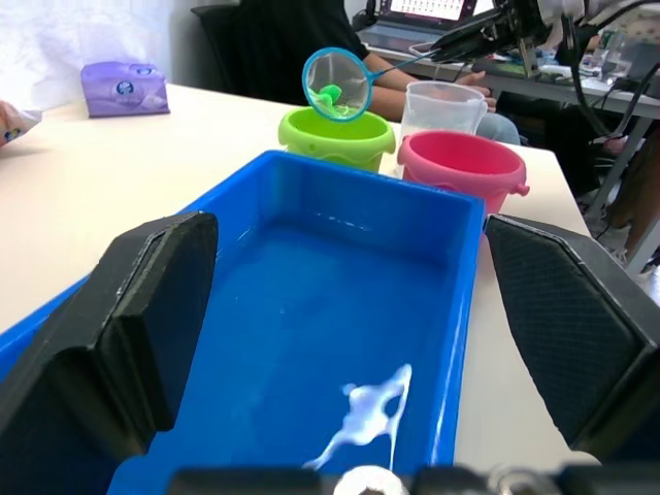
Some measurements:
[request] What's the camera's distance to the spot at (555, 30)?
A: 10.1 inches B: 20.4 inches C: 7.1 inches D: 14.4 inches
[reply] D
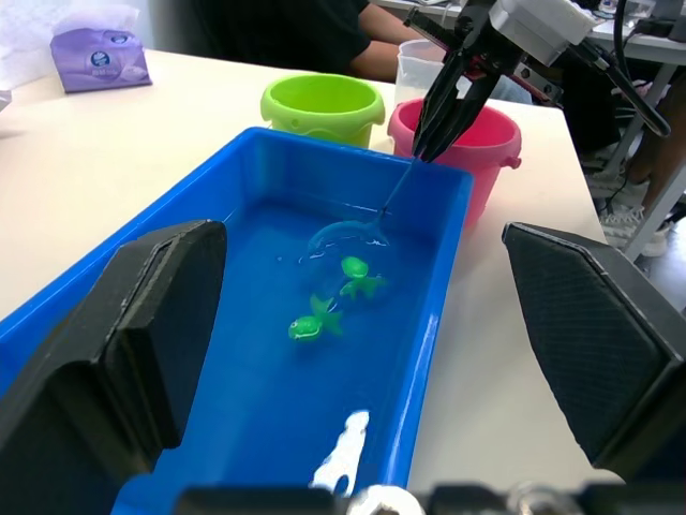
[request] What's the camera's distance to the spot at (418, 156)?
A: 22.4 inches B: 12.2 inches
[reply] B
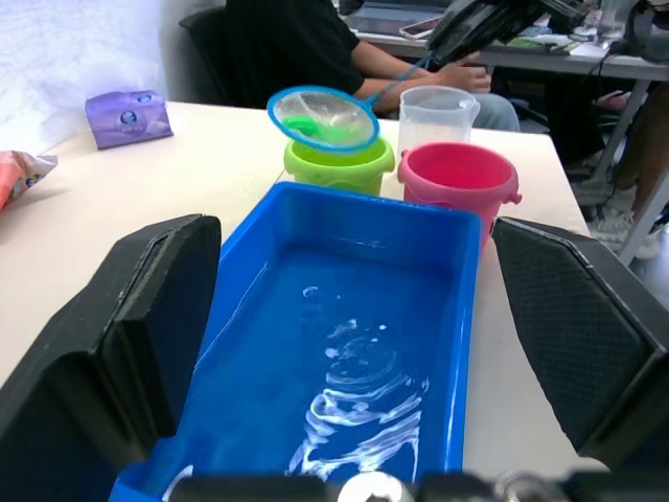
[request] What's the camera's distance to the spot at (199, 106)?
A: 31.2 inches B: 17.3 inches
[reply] A
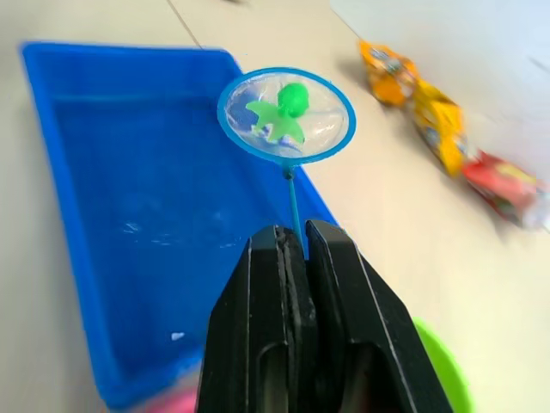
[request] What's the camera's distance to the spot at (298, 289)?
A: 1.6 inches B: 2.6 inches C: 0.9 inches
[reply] B
